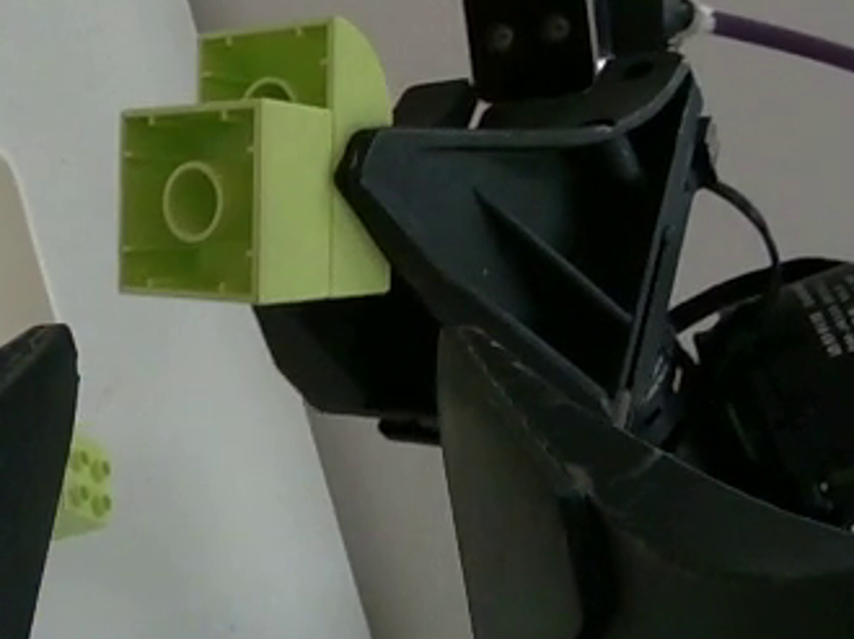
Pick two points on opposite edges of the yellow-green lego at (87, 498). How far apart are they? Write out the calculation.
True size ≈ 3.9 cm
Edges: (79, 534), (100, 446)
Apparent size = √((100 − 79)² + (534 − 446)²) = 90 px
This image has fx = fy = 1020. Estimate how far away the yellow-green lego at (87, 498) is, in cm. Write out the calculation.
Depth = focal length × true size ÷ apparent size = 1020 × 3.9 ÷ 90 = 44.2 cm
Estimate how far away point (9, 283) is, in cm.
42.9
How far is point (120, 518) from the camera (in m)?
0.52
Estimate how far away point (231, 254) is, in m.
0.16
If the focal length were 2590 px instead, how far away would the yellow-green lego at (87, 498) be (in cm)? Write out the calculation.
Depth = focal length × true size ÷ apparent size = 2590 × 3.9 ÷ 90 = 112.2 cm
